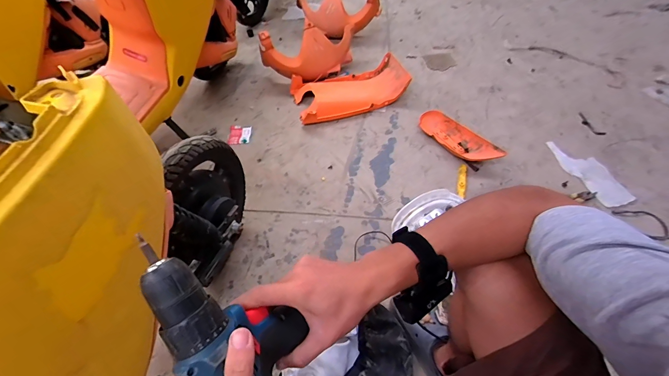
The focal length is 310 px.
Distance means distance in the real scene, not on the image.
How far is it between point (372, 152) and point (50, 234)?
96.4 centimetres

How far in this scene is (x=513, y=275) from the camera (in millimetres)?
346

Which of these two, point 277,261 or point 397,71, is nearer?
point 277,261

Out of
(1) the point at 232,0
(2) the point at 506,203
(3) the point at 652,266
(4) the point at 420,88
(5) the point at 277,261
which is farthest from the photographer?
(4) the point at 420,88

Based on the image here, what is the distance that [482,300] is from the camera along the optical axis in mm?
366

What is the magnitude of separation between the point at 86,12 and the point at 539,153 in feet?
6.322

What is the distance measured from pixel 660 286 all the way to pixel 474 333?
21.2 centimetres

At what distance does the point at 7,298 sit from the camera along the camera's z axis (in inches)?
10.27

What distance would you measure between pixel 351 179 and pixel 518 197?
2.416 feet

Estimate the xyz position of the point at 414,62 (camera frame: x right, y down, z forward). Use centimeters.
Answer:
(39.7, -62.9, 155.3)

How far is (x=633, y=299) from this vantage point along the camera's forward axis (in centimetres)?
22.6

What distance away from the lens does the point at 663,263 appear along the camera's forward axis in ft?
0.767

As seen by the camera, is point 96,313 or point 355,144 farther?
point 355,144

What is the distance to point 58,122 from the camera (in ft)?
0.933

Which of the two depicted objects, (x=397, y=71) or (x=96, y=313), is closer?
(x=96, y=313)

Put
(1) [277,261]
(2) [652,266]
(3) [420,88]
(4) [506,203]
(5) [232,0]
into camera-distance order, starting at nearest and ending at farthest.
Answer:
(2) [652,266]
(4) [506,203]
(1) [277,261]
(5) [232,0]
(3) [420,88]

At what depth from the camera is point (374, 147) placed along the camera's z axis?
1.171 m

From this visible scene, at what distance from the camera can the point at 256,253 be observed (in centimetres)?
89.7

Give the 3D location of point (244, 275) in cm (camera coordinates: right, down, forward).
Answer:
(-24.8, 24.1, 85.8)

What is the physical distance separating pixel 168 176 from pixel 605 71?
6.780 ft

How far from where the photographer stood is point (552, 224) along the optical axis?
1.029 feet

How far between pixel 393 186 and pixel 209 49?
34.82 inches

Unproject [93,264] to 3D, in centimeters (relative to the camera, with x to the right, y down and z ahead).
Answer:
(-25.6, 8.1, 32.9)
